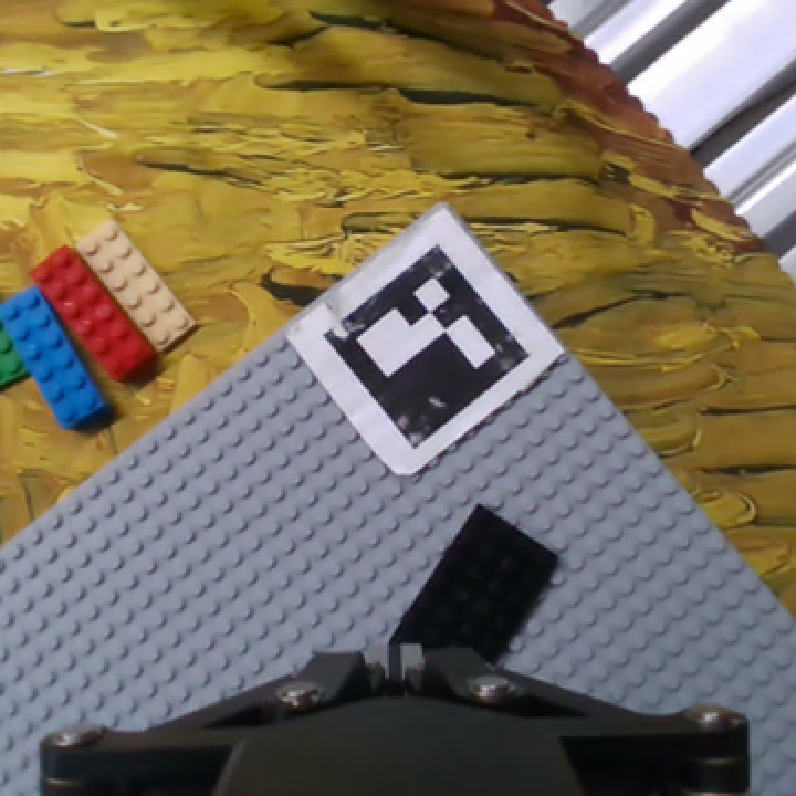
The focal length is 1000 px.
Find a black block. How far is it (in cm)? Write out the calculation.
Location: (472, 587)
Edges: (433, 572), (521, 628)
Apparent size = √((521 - 433)² + (628 - 572)²) = 104 px
Actual size ≈ 3.3 cm
Distance from the camera = focal length × actual size / apparent size = 1000 × 3.3 / 104 = 31.7 cm
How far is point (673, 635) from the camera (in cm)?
32.4
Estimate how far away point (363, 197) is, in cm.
34.5
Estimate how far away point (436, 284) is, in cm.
33.8
